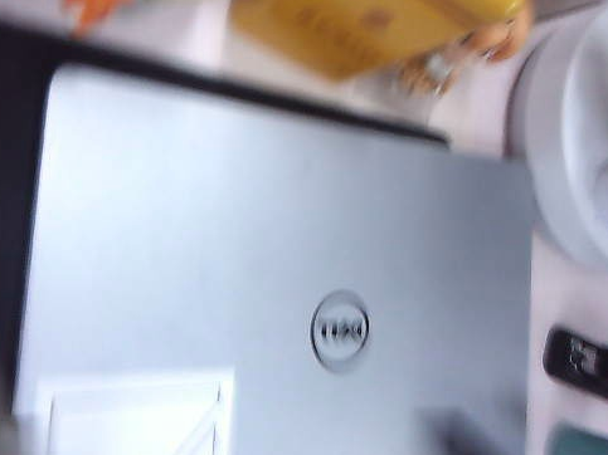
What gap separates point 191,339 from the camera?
0.923 feet

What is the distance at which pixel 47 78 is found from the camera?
26.0cm

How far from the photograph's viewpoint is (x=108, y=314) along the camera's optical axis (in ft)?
0.854

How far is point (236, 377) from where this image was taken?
0.294m

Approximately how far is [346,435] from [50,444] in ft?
0.517

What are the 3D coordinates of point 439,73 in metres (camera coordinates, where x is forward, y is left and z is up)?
(0.330, -0.079, 0.089)

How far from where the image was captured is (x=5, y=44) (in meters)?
0.250

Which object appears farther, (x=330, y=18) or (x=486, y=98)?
(x=486, y=98)

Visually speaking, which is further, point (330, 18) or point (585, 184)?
point (585, 184)

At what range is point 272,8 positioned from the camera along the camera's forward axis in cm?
27.6

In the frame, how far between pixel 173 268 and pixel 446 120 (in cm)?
22.8

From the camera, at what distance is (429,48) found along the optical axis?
273 mm

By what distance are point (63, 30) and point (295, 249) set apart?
158 millimetres

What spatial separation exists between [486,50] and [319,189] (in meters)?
0.112

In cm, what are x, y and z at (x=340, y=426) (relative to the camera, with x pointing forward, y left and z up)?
(32.9, -2.0, -11.2)

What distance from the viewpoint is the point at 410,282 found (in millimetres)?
357

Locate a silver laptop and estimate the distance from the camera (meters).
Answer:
(258, 288), 0.300 meters
